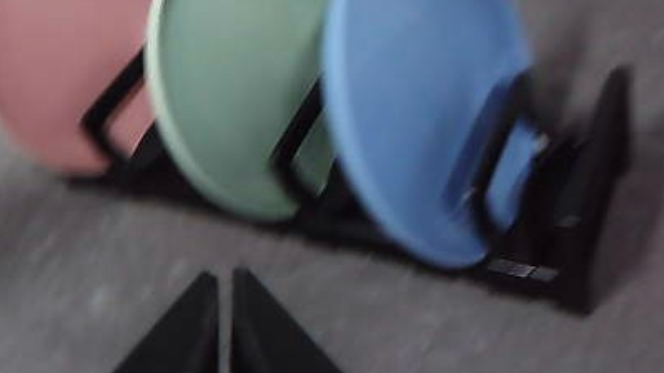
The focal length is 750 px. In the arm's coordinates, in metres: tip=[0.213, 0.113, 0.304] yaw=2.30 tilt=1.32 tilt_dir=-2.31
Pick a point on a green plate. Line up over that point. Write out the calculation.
Green plate: at (238, 2)
Where the gripper would land: below the image
Gap right in the image ~ -0.038 m
Gap up in the image ~ 0.356 m
Image right, in the arm's axes = (cos(yaw), sin(yaw)) = (cos(2.30), sin(2.30)) = (-0.666, 0.746)
Image up, in the arm's axes = (-sin(yaw), cos(yaw)) = (-0.746, -0.666)
Move = gap right * image right + gap up * image up = -0.038 * (-0.666, 0.746) + 0.356 * (-0.746, -0.666) = (-0.240, -0.265) m
Goal = tip + move = (0.213, 0.113) + (-0.240, -0.265) = (-0.027, -0.152) m
Distance to move = sqrt((-0.240)**2 + (-0.265)**2) = 0.358 m
Lined up already (within 0.02 m)? 0.358 >= 0.02, so no
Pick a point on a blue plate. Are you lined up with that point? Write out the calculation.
Blue plate: at (425, 44)
Where the gripper would land: below the image
Gap right in the image ~ 0.065 m
Gap up in the image ~ 0.298 m
Image right, in the arm's axes = (cos(yaw), sin(yaw)) = (cos(2.30), sin(2.30)) = (-0.666, 0.746)
Image up, in the arm's axes = (-sin(yaw), cos(yaw)) = (-0.746, -0.666)
Move = gap right * image right + gap up * image up = 0.065 * (-0.666, 0.746) + 0.298 * (-0.746, -0.666) = (-0.266, -0.150) m
Goal = tip + move = (0.213, 0.113) + (-0.266, -0.150) = (-0.053, -0.037) m
Distance to move = sqrt((-0.266)**2 + (-0.150)**2) = 0.305 m
Lined up (within 0.02 m)? 0.305 >= 0.02, so no
